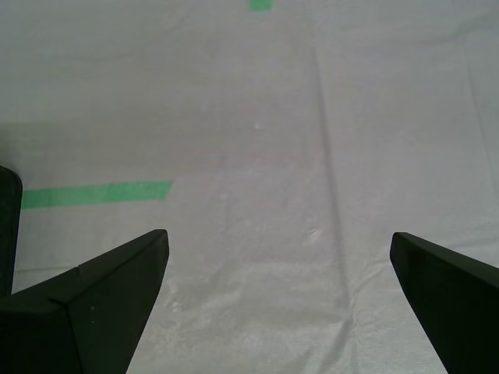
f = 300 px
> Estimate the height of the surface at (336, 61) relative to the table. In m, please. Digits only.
0.000
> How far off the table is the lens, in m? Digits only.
0.296
